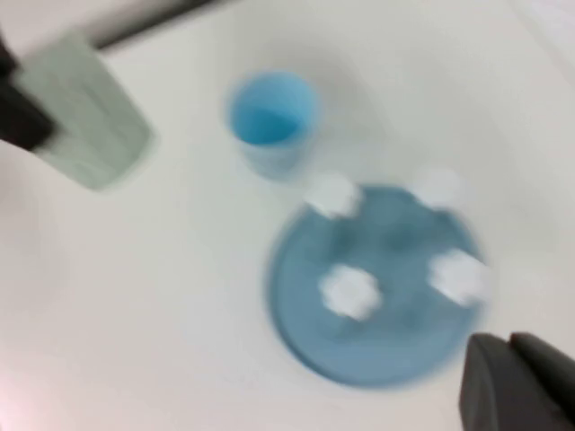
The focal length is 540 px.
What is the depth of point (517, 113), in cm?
54.1
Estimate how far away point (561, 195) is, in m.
0.512
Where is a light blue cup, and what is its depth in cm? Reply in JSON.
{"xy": [274, 107], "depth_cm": 49.7}
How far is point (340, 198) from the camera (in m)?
0.353
